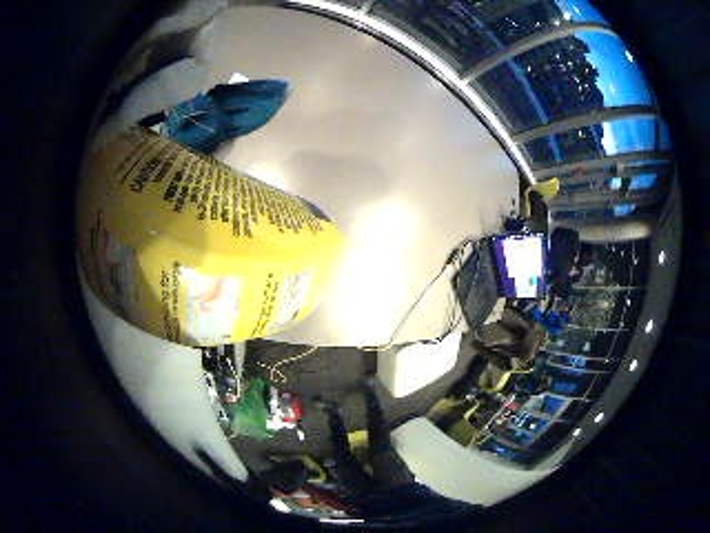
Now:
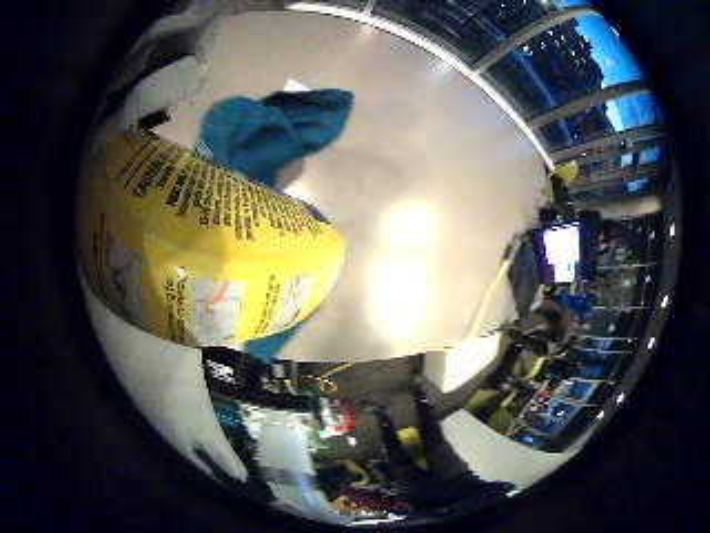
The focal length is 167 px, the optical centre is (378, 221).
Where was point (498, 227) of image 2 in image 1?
[441, 228]
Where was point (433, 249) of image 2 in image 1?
[348, 237]
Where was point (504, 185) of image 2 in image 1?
[458, 186]
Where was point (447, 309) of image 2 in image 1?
[363, 304]
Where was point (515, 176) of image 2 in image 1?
[476, 180]
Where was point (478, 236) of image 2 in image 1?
[411, 233]
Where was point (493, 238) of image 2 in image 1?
[433, 238]
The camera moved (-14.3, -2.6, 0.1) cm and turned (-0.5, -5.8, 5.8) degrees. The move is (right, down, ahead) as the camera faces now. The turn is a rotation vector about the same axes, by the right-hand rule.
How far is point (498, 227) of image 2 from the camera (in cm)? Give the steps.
Same point in image 1: (441, 228)
Lens distortion: too large to triangulate
Estimated depth ~ 46.1 cm
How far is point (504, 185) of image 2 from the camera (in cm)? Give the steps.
Same point in image 1: (458, 186)
Lens distortion: too large to triangulate
Estimated depth ~ 50.8 cm
